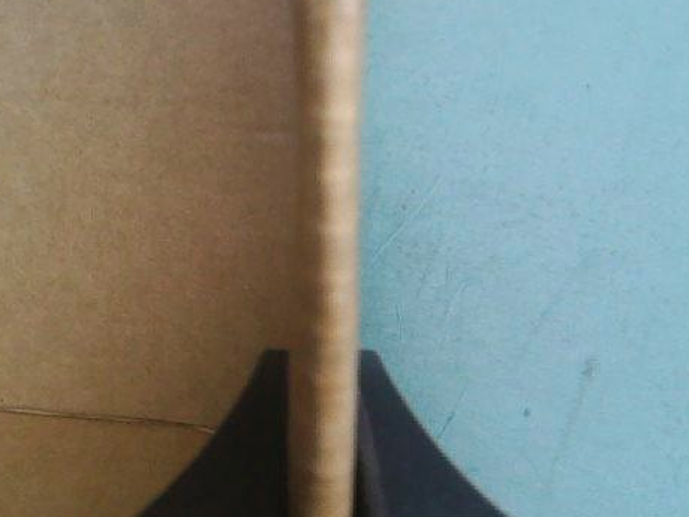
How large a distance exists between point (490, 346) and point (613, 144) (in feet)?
0.40

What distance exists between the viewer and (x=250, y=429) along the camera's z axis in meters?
0.09

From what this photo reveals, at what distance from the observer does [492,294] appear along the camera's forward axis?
0.38 m

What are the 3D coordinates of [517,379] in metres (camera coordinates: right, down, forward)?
(0.085, 0.059, 0.374)

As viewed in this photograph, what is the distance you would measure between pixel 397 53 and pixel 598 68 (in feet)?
0.34

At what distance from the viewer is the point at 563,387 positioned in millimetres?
374

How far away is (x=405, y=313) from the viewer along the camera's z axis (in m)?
0.38

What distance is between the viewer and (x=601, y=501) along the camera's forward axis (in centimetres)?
36.7

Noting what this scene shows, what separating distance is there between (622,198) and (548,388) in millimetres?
104

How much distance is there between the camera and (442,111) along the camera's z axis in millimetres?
389

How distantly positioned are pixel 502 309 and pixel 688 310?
9.0cm

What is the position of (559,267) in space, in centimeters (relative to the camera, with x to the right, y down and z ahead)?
(10.8, 0.4, 38.1)

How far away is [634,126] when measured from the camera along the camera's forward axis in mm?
389

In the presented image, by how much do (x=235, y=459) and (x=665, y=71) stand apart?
375 mm

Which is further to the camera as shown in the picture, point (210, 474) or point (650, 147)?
point (650, 147)

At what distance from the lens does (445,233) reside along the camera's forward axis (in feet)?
1.25

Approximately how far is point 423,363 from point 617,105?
168 millimetres

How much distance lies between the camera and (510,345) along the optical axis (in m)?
0.38

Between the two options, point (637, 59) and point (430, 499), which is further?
point (637, 59)

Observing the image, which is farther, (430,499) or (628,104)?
(628,104)

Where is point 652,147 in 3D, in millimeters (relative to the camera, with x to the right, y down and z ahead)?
(158, -58, 388)
